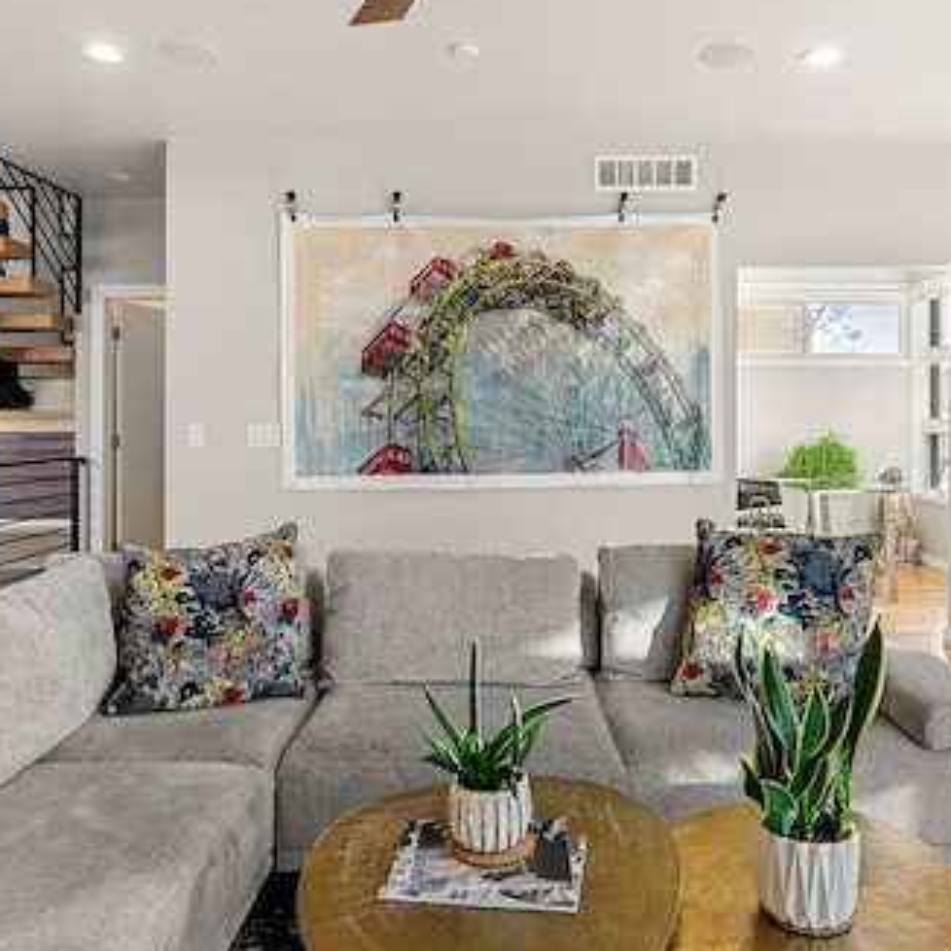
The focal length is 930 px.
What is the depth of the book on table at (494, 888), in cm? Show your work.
Endpoints: (392, 857), (584, 869)
Real size ≈ 30.4 cm
Size in pixels = √((584 − 392)² + (869 − 857)²) = 192 px
Distance = focal length × real size / size in pixels = 930 × 30.4 / 192 = 147.2 cm
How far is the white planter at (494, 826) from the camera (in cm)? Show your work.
Endpoints: (517, 777), (517, 862)
Real size ≈ 14.0 cm
Size in pixels = 862 − 777 = 85 px
Distance = focal length × real size / size in pixels = 930 × 14.0 / 85 = 153.2 cm
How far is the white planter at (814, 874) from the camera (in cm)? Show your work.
Endpoints: (807, 840), (807, 936)
Real size ≈ 14.1 cm
Size in pixels = 936 − 840 = 96 px
Distance = focal length × real size / size in pixels = 930 × 14.1 / 96 = 136.6 cm
